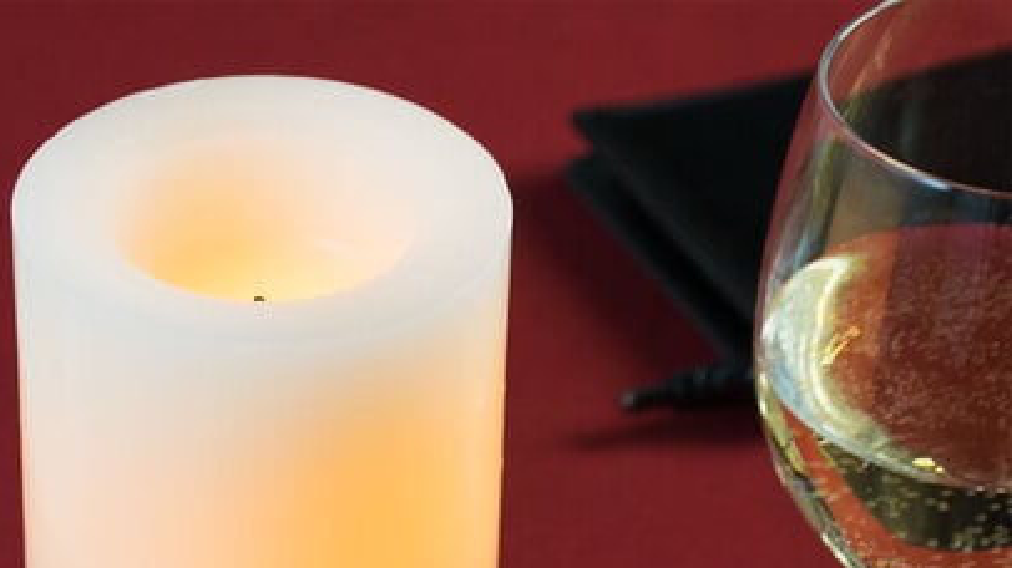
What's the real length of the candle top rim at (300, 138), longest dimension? About 0.083 m, I think.
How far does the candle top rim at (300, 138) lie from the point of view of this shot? Depth: 0.734 m.
